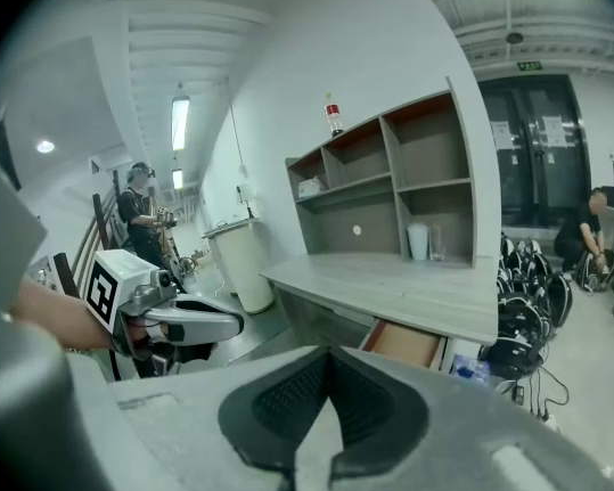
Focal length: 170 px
> Camera-to-open drawer at x=407, y=342 range? Report lengths in cm. No need to be exact. Reply in plain English.
Around 37 centimeters.
> Estimate depth: point x=403, y=248. Report lengths in cm. No need to be exact. Reply in plain English.
Approximately 59 centimeters.
> Please compute the straight-line distance between the open drawer at x=407, y=342 and point x=310, y=251. Report lengths in cm. No need to be exact. Reply in plain English.
It's about 79 centimeters.
> Report the depth value at point x=445, y=172. Report lengths in cm. No need to be exact. Reply in plain English.
Approximately 48 centimeters.
> Which of the two, point x=465, y=230 or point x=322, y=362, is further from the camera? Reply in plain English.
Point x=465, y=230 lies farther out.
> What distance is point x=210, y=326 from the camera at? Report lengths in cm. No need to be exact. Reply in plain English.
Close to 16 centimeters.
> How much extra distance from the camera does point x=310, y=251 have compared with point x=349, y=256? Report lengths in cm. No need to be exact. Reply in plain English.
Approximately 25 centimeters.
> Please estimate how far point x=349, y=256 lies from point x=322, y=362. Report lengths in cm. No need to be exact. Reply in plain English.
Straight line: 78 centimeters.
